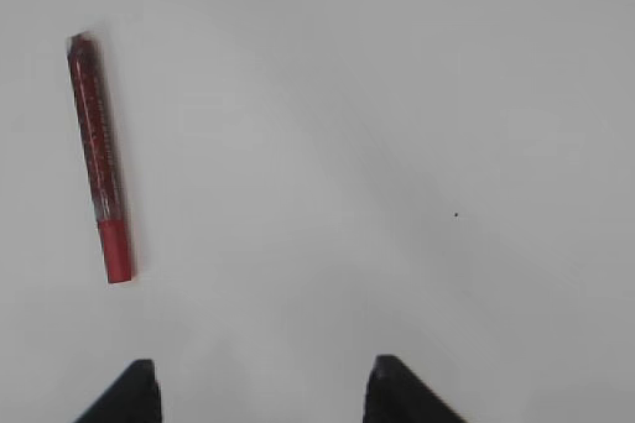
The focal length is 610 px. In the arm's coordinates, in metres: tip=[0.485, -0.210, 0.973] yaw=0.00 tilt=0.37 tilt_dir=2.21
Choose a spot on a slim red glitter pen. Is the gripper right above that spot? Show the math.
Slim red glitter pen: pixel (82, 55)
Going straight down, the gripper lands at: (337, 250)
Gap right in the image ~ -0.131 m
Gap up in the image ~ 0.098 m
Image right, in the arm's axes = (cos(yaw), sin(yaw)) = (cos(0.00), sin(0.00)) = (1.000, 0.000)
Image up, in the arm's axes = (-sin(yaw), cos(yaw)) = (0.000, 1.000)
Move = gap right * image right + gap up * image up = -0.131 * (1.000, 0.000) + 0.098 * (0.000, 1.000) = (-0.131, 0.098) m
Target = tip + move = (0.485, -0.210) + (-0.131, 0.098) = (0.354, -0.112) m
Length of the move = sqrt((-0.131)**2 + 0.098**2) = 0.164 m
Lined up (within 0.02 m)? 0.164 >= 0.02, so no
